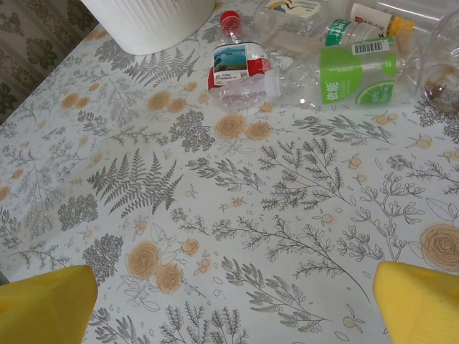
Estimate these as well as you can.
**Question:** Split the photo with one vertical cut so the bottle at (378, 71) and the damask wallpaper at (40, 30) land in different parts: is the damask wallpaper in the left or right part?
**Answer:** left

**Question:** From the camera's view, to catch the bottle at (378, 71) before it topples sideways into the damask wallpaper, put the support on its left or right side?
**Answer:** left

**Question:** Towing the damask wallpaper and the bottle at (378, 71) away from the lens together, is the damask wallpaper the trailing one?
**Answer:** no

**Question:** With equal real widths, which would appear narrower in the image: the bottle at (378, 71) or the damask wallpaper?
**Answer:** the damask wallpaper

